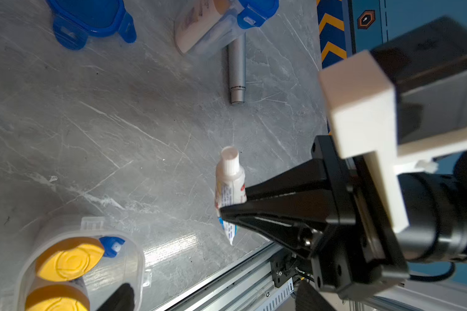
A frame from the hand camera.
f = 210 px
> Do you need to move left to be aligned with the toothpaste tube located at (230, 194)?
No
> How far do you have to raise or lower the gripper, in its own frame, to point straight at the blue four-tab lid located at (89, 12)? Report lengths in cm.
Go 13.9 cm up.
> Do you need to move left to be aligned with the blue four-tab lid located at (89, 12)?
Yes
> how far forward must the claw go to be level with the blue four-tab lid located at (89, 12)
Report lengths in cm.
Something like 24.9 cm.
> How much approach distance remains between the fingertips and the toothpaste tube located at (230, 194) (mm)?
About 73 mm, forward only.
